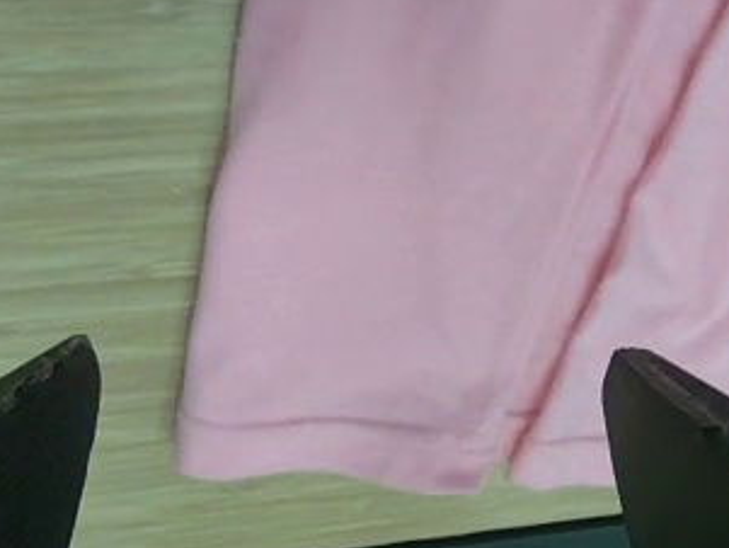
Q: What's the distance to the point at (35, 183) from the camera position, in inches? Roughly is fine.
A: 9 inches
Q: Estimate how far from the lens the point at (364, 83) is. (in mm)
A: 234 millimetres
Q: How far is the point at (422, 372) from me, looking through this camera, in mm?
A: 296 millimetres
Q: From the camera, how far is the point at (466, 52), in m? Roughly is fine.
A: 0.23 metres
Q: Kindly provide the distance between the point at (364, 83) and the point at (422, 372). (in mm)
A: 100 millimetres
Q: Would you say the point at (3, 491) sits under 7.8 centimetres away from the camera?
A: no
